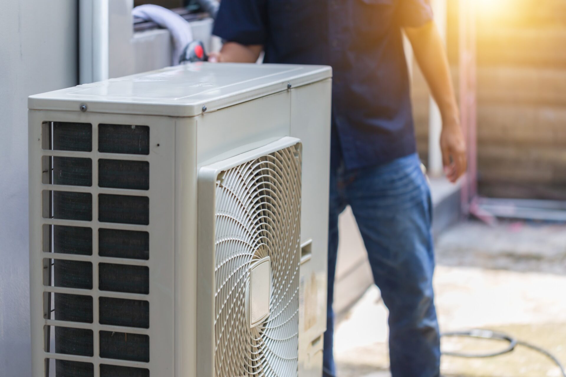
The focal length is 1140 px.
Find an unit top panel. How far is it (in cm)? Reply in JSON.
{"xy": [182, 90], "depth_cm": 257.2}
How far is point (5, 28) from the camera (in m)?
2.860
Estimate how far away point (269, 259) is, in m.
2.725
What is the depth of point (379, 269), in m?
3.570
